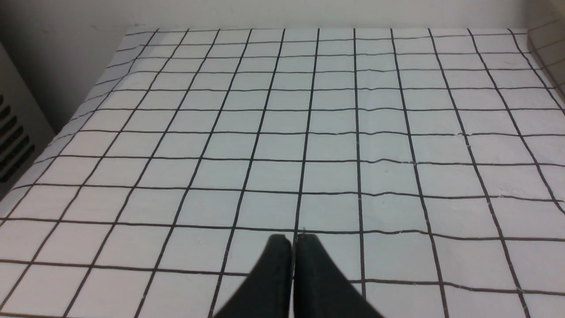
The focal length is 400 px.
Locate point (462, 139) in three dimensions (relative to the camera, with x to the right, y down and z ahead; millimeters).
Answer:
(150, -21, 335)

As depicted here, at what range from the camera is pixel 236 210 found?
29.3 cm

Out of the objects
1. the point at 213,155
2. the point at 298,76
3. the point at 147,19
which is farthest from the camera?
the point at 147,19

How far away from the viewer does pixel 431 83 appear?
15.89 inches

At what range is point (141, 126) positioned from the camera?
0.382 metres

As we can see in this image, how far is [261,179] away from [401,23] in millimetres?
309

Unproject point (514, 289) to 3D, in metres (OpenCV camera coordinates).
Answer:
(0.134, 0.073, 0.232)

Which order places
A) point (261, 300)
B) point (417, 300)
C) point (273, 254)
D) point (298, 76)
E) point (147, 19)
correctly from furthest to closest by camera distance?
point (147, 19)
point (298, 76)
point (417, 300)
point (273, 254)
point (261, 300)

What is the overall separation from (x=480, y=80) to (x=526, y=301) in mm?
245

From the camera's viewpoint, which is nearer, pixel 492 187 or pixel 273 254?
pixel 273 254

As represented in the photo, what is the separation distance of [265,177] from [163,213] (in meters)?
0.081

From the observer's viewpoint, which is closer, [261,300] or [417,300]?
[261,300]

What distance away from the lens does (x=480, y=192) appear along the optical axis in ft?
0.951

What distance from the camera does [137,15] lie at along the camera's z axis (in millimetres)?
524

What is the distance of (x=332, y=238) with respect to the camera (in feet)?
0.882

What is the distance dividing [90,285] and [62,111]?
19.26 inches

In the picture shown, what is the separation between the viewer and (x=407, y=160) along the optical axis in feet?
1.052

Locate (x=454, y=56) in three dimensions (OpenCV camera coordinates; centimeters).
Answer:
(18.8, -11.8, 44.1)

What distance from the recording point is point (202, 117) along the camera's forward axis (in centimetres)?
38.8

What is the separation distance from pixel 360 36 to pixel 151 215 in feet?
1.112

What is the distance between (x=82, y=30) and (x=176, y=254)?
1.381ft

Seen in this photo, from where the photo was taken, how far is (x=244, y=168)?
0.328 metres

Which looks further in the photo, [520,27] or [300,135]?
[520,27]
